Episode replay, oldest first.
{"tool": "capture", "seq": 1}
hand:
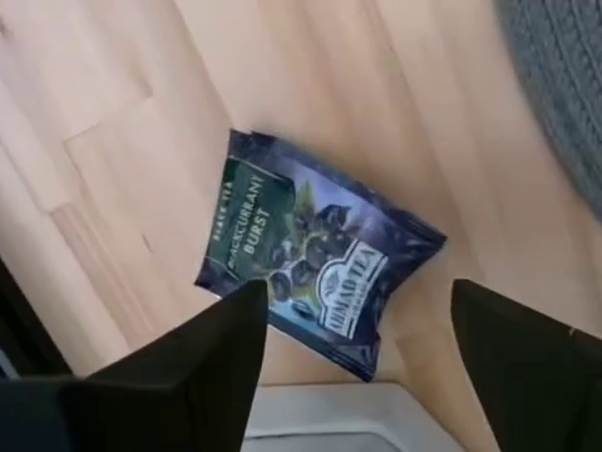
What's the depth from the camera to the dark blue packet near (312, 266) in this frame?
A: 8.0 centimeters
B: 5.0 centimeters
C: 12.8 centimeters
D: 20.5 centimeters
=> C: 12.8 centimeters
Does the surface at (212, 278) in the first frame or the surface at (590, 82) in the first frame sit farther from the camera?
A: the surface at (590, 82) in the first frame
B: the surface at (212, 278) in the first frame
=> B: the surface at (212, 278) in the first frame
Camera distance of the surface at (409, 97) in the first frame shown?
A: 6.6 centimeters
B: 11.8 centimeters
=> B: 11.8 centimeters
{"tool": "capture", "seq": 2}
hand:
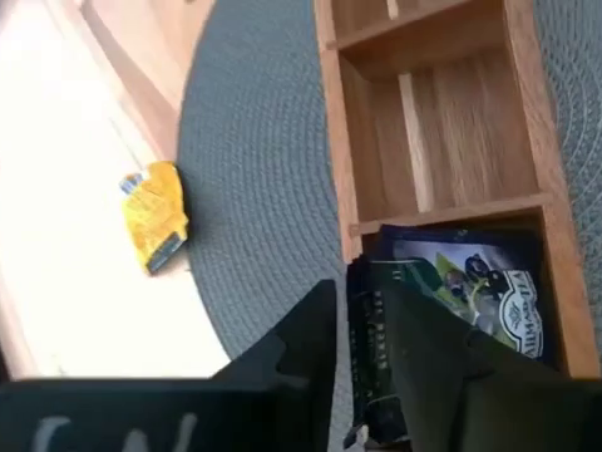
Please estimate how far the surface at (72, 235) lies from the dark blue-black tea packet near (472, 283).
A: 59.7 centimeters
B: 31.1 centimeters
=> B: 31.1 centimeters
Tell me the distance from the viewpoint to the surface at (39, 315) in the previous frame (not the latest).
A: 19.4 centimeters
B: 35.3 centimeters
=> A: 19.4 centimeters
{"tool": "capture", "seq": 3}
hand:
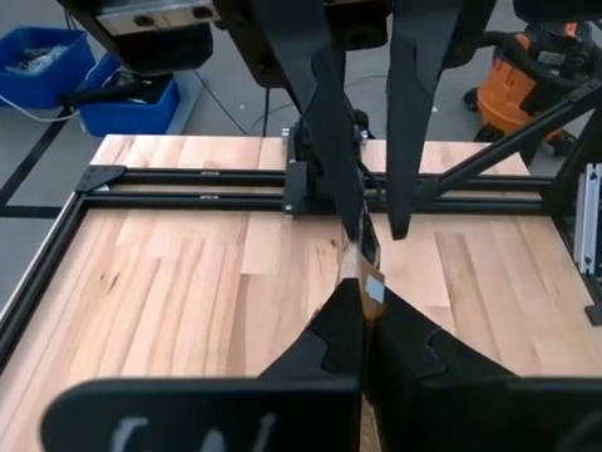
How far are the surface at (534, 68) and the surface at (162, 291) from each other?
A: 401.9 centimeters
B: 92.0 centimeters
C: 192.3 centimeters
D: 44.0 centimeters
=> C: 192.3 centimeters
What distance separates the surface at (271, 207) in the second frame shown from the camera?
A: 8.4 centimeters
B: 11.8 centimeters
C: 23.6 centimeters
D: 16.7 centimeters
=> C: 23.6 centimeters
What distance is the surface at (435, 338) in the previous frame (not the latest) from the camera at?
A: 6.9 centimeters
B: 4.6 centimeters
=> A: 6.9 centimeters
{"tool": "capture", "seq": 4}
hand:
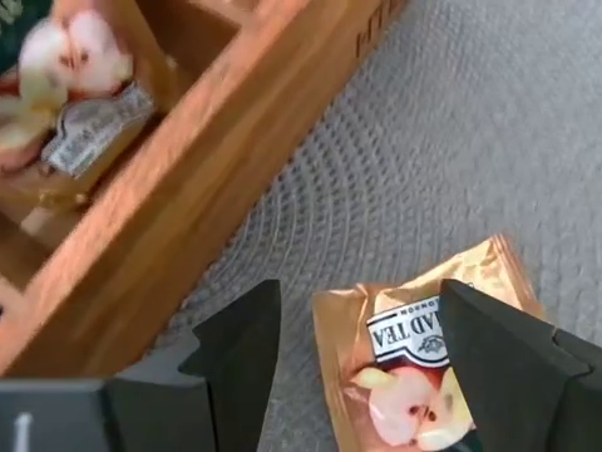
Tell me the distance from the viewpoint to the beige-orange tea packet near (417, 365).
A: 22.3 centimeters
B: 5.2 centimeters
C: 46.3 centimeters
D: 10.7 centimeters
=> D: 10.7 centimeters
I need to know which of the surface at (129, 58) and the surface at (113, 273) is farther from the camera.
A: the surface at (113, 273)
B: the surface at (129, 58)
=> B: the surface at (129, 58)
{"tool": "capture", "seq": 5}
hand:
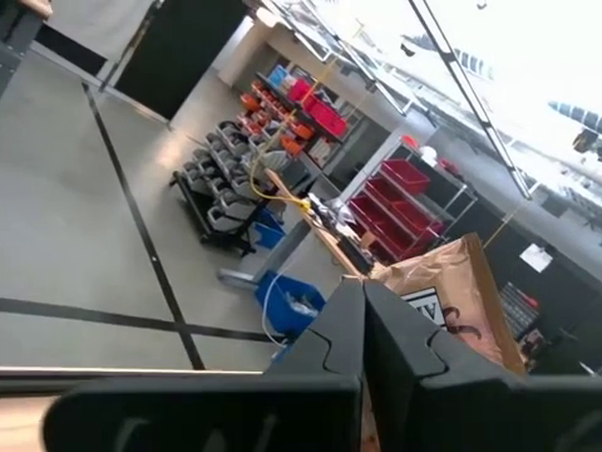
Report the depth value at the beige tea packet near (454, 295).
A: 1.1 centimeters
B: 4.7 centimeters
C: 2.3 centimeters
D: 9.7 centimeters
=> D: 9.7 centimeters
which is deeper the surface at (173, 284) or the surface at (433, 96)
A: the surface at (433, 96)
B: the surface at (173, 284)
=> A: the surface at (433, 96)
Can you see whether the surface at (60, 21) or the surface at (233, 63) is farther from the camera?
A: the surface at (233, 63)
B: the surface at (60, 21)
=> A: the surface at (233, 63)
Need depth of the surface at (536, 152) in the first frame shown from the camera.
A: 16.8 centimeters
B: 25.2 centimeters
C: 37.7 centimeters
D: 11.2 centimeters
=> D: 11.2 centimeters
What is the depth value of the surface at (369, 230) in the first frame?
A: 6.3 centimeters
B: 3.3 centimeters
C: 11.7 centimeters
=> C: 11.7 centimeters
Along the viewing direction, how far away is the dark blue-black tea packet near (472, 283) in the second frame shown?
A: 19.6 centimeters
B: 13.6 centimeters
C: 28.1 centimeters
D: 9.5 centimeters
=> B: 13.6 centimeters
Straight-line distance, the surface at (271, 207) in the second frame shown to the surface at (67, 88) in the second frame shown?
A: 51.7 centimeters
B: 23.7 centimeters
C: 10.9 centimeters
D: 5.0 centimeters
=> B: 23.7 centimeters
